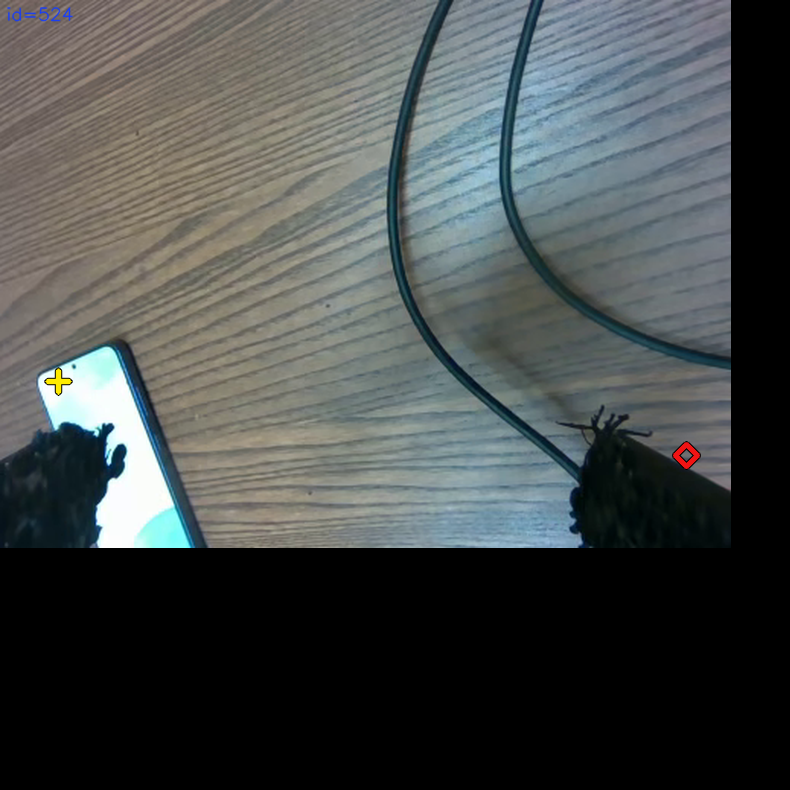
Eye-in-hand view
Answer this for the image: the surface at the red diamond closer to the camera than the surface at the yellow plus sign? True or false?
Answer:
True
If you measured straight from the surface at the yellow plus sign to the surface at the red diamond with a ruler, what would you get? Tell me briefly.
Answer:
About 13.0 inches apart.
